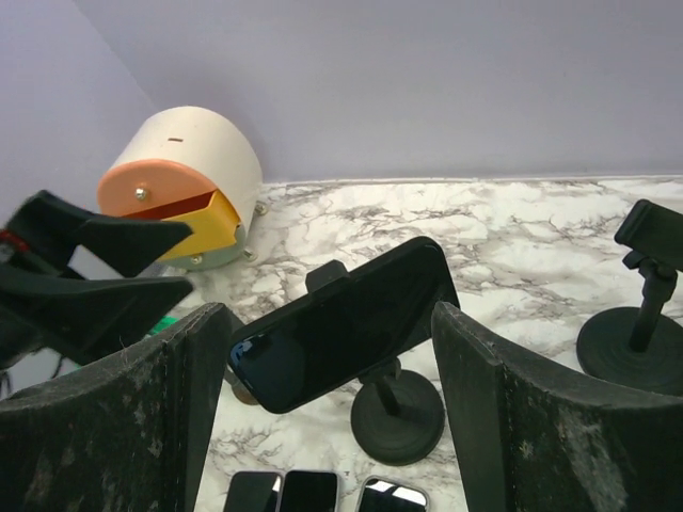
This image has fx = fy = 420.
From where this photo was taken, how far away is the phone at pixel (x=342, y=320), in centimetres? 26.9
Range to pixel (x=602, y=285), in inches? 20.4
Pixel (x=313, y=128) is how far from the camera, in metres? 0.779
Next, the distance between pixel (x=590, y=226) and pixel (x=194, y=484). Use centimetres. 61.4
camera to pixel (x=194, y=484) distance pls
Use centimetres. 11.5
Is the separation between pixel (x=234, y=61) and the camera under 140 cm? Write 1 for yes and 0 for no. 1
